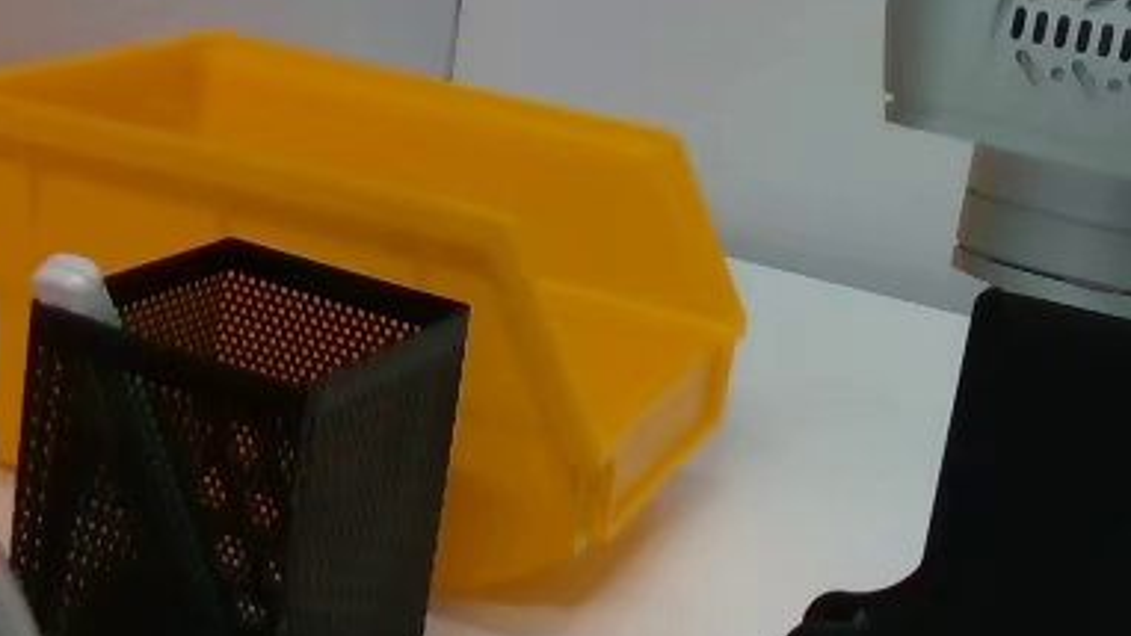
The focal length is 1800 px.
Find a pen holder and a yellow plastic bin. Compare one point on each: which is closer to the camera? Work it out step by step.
Pen holder: pixel (235, 457), depth ≈ 38.3 cm
Yellow plastic bin: pixel (552, 220), depth ≈ 61.4 cm
Comparison: 38.3 < 61.4
Answer: pen holder
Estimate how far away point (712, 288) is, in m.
0.60
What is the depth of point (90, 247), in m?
0.52
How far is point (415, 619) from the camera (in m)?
0.45
